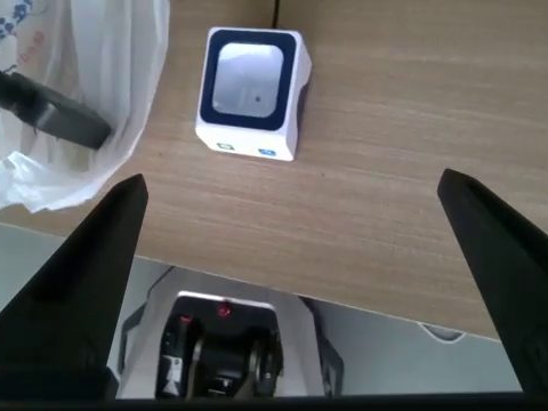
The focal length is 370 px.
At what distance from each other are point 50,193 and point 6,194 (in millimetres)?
37

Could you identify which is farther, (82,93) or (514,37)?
(82,93)

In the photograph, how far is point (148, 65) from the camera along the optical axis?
16.58 inches

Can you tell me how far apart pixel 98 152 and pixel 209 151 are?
12.9 cm

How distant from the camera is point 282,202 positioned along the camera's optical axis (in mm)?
390

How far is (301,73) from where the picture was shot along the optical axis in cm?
36.5

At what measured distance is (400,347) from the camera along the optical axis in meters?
1.020

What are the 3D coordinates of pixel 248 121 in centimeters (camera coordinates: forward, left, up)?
(34.5, 2.4, 7.8)

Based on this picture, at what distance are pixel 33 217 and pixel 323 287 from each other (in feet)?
1.172

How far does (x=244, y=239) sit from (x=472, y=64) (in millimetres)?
283

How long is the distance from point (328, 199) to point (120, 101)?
0.265 metres

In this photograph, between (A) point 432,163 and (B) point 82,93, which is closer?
(A) point 432,163

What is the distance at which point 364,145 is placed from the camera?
0.380m

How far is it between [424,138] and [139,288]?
1074 millimetres

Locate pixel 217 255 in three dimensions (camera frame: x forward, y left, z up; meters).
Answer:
(0.397, 0.060, -0.053)

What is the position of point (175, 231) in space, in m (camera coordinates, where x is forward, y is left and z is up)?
(0.409, 0.109, -0.028)

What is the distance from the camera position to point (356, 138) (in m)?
0.382

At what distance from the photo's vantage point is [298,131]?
394 millimetres

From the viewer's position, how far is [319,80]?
395mm

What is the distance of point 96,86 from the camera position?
0.445m
